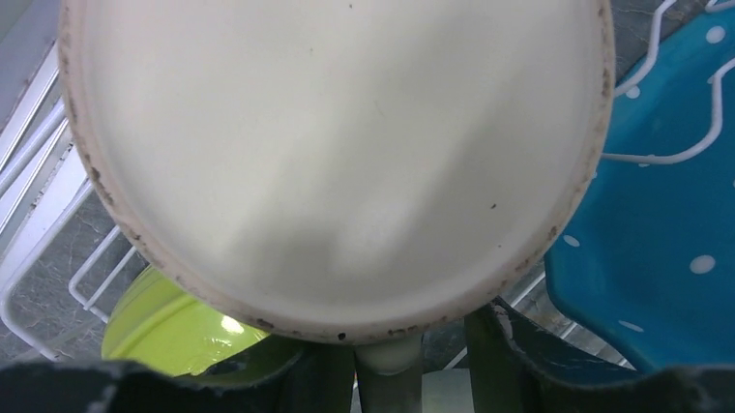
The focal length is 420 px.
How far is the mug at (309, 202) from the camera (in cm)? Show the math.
Real size ≈ 9.0 cm
Opposite edges: (102, 202), (578, 202)
Size in the image = 578 - 102 = 476 px
Distance from the camera = focal length × real size / size in the image = 420 × 9.0 / 476 = 7.9 cm
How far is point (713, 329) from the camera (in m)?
0.114
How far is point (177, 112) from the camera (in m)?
0.077
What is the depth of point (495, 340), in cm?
9.1
